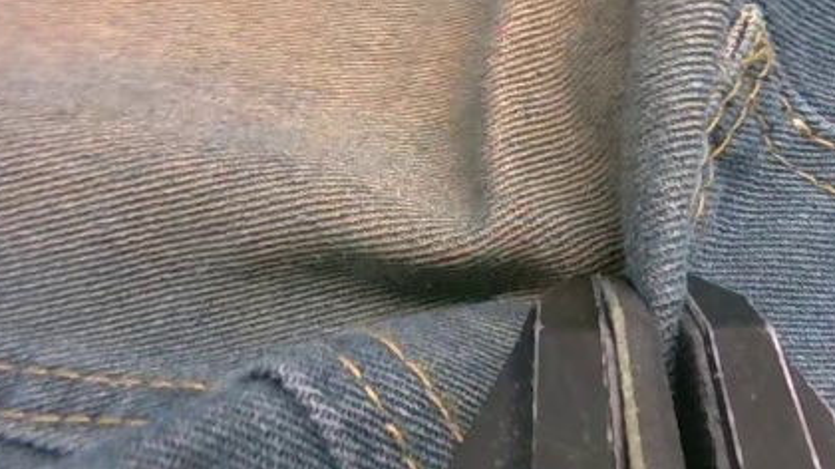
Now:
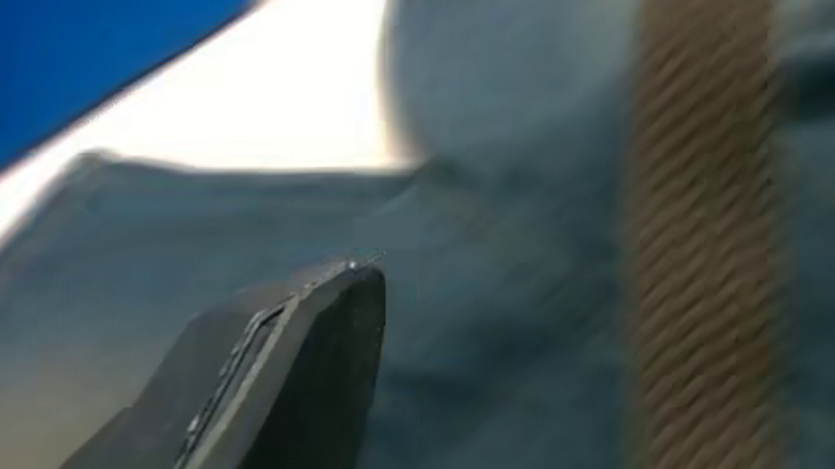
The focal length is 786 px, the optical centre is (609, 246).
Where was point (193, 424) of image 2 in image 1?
on the gripper
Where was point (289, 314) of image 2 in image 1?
on the gripper
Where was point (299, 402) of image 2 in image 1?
on the gripper
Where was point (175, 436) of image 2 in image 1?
on the gripper
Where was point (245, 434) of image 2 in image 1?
on the gripper
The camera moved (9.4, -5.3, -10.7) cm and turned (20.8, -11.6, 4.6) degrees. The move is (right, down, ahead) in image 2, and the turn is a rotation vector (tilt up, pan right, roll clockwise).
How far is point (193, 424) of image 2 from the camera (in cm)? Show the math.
Same point in image 1: it moves with the camera, so can't triangulate
Estimated depth ≈ 6.2 cm
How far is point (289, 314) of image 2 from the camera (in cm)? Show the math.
Same point in image 1: it moves with the camera, so can't triangulate
Estimated depth ≈ 7.5 cm
